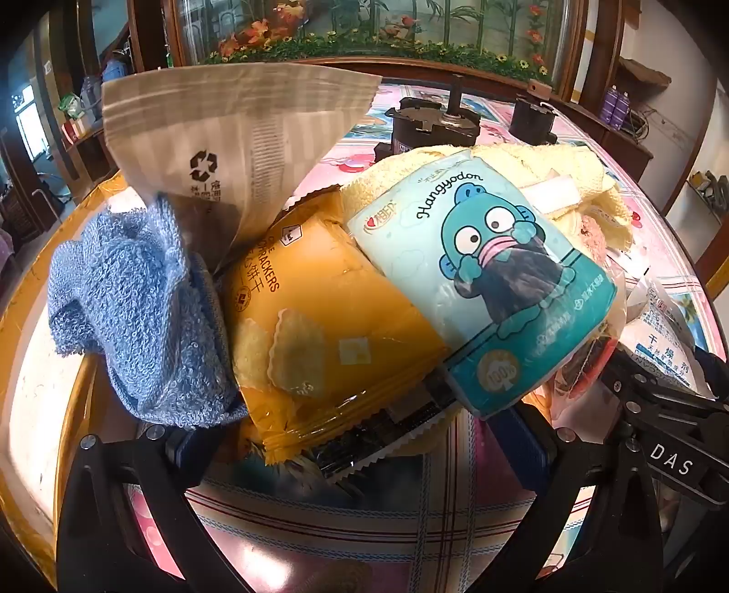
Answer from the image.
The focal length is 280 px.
Operator: Estimate depth: the spot at (x=275, y=267). In mm, please.
Robot: 78 mm
Operator: Judging by depth only, is the spot at (x=483, y=152) nearer to the viewer than the spot at (x=236, y=460)?
Robot: No
Operator: Compute the depth of the spot at (x=363, y=381) in camera coordinates. In mm, please.
Robot: 68 mm
Operator: What's the depth of the spot at (x=520, y=286) in this frame (mm)?
Robot: 62 mm
Operator: what is distance of the spot at (x=515, y=458) to the camera
In mm, please.
Robot: 70 mm
